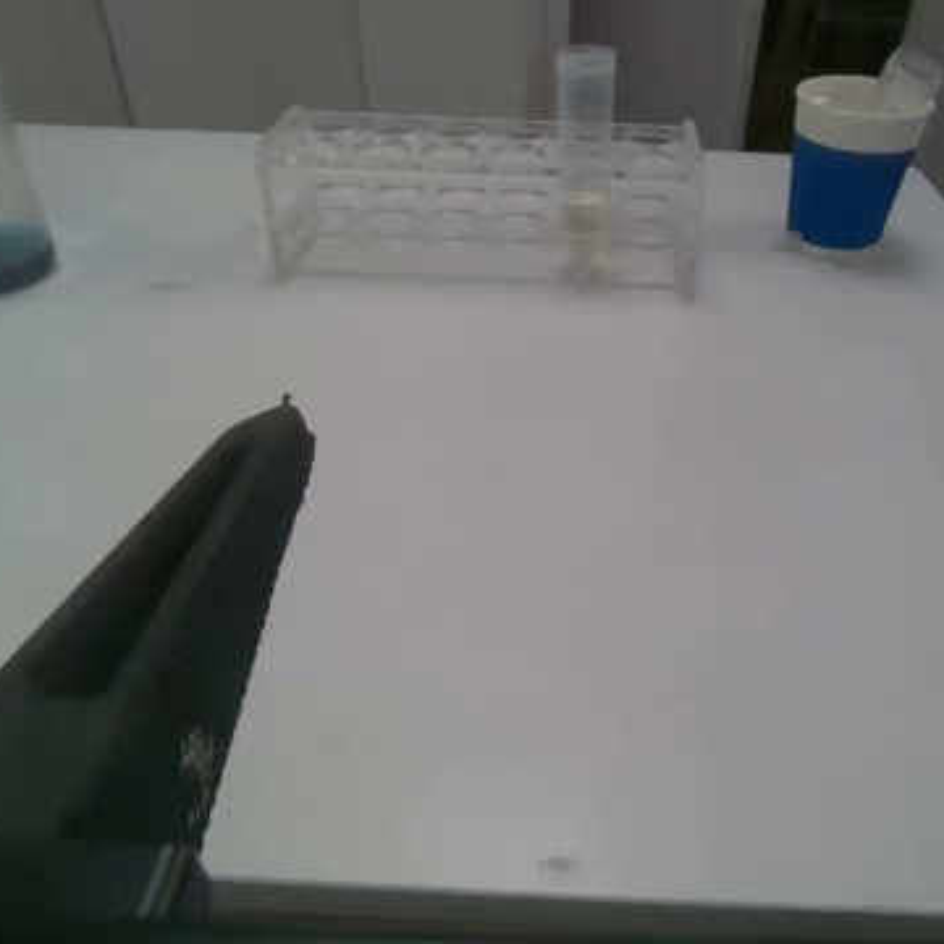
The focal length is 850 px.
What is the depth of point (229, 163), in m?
0.61
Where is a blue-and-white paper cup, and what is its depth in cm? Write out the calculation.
Location: (864, 119)
Edges: (854, 247), (866, 77)
Size in pixels = sqrt((866 - 854)**2 + (247 - 77)**2) = 170 px
Actual size ~ 9.8 cm
Distance from the camera = focal length * actual size / size in pixels = 850 * 9.8 / 170 = 49.0 cm
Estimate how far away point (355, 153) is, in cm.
46.3
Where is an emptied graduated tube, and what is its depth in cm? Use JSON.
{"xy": [583, 61], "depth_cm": 42.4}
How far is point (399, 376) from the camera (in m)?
0.41
